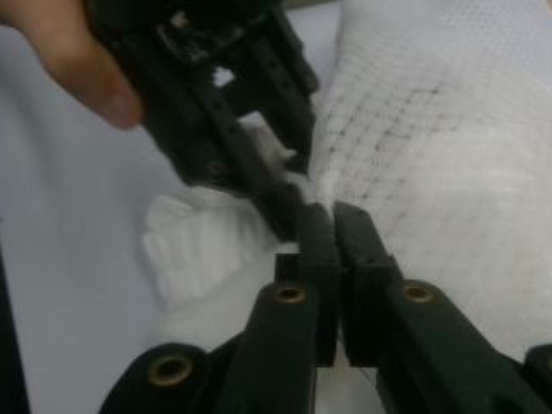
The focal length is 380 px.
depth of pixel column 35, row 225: 9.1 inches.
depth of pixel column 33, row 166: 9.8 inches.
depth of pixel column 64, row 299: 8.5 inches.
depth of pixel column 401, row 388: 2.5 inches.
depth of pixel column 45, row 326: 8.2 inches.
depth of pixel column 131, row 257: 9.0 inches.
